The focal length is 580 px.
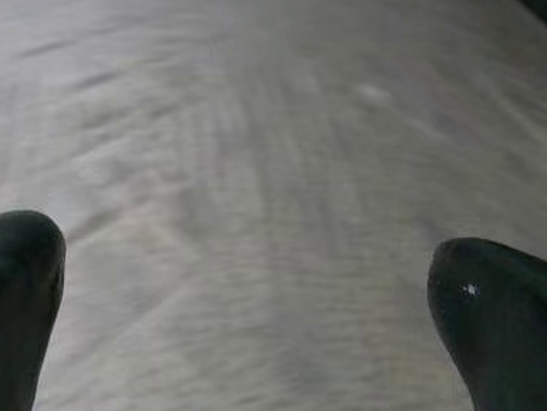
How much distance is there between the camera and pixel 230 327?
0.476m

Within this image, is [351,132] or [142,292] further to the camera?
[351,132]

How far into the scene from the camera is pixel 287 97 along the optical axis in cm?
78.9

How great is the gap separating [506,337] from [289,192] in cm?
55.3

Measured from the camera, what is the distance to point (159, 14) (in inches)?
33.79

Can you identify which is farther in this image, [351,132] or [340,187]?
[351,132]

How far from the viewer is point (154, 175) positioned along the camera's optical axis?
58.8cm

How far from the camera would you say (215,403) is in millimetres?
422

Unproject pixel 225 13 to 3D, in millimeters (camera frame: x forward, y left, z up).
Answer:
(929, 77, 307)

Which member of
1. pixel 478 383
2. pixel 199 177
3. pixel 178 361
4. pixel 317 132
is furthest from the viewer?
pixel 317 132

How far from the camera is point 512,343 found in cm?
8.2

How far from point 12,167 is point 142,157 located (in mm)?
133

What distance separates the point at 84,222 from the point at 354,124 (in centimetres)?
41.5

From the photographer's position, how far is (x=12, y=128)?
574 millimetres

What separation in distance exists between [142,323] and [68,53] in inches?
16.32

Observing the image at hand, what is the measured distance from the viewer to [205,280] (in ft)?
1.658

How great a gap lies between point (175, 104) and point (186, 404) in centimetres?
39.2

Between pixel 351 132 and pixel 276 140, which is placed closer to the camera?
pixel 276 140

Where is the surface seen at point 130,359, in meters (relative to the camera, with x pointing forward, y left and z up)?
(0.425, 0.107, -0.116)

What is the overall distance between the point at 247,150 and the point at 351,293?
21.5 cm

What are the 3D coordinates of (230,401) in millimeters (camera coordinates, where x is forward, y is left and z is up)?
(426, 31, -146)

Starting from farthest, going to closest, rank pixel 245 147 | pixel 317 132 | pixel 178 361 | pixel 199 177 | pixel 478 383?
pixel 317 132
pixel 245 147
pixel 199 177
pixel 178 361
pixel 478 383

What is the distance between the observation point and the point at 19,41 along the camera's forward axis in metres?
0.694
